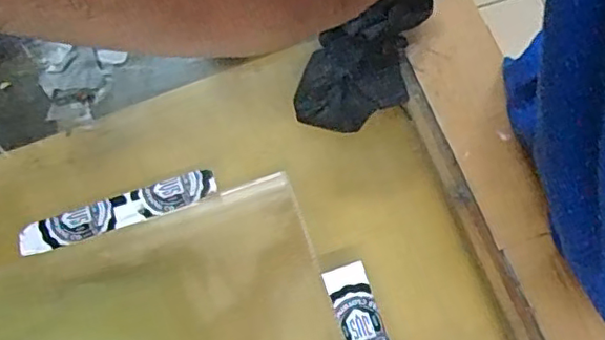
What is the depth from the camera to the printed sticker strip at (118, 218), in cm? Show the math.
Edges: (18, 244), (215, 180)
Physical size across the line of sight ~ 16.6 cm
Apparent size = sqrt((215 - 18)**2 + (244 - 180)**2) = 207 px
Focal length ~ 630 px
Depth = focal length * physical size / apparent size = 630 * 16.6 / 207 = 50.5 cm
